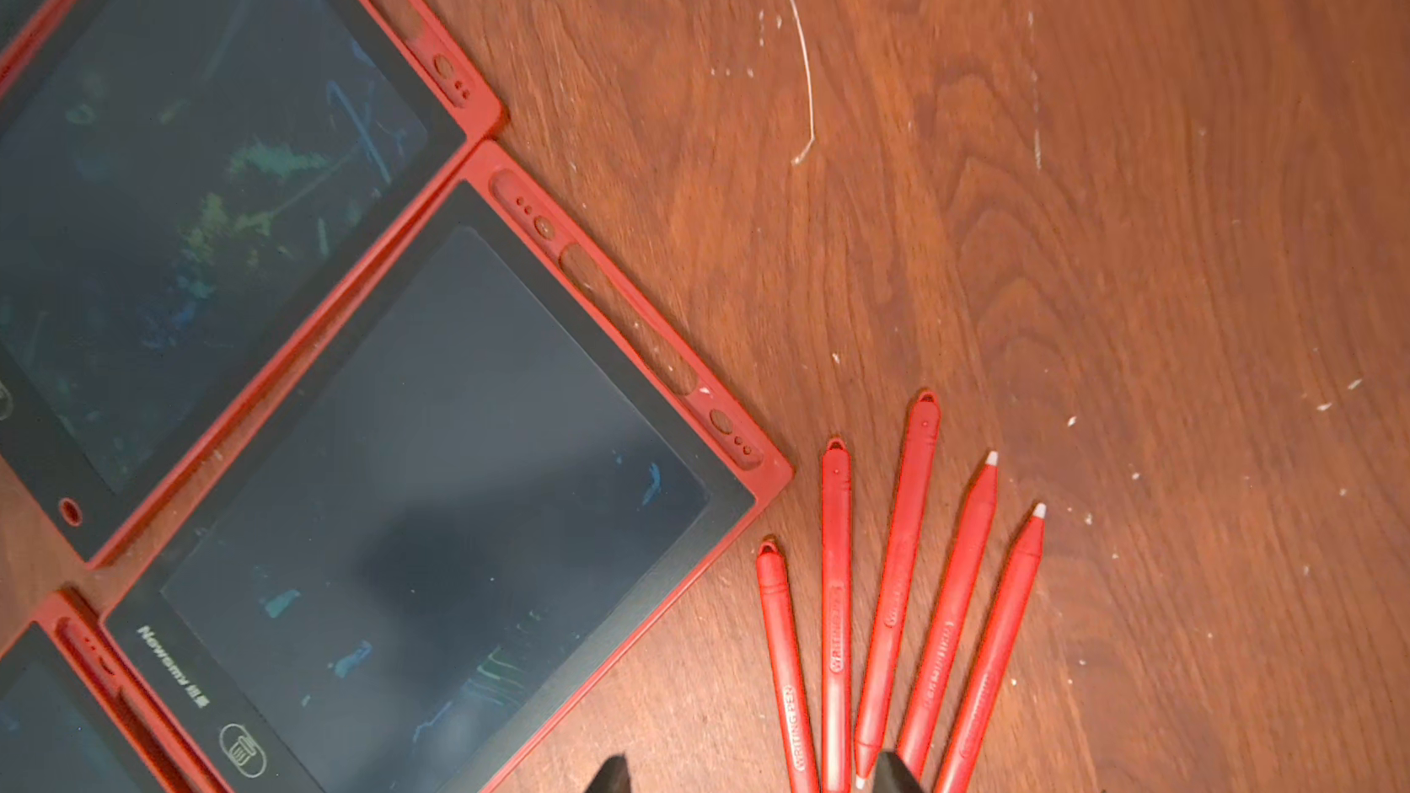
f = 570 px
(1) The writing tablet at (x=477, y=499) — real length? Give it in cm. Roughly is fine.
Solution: Somewhere around 20 centimetres.
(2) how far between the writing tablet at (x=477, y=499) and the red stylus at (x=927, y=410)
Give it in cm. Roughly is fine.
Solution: I'd say 15 centimetres.
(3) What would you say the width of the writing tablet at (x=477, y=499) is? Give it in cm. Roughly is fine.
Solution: It's about 14 centimetres across.
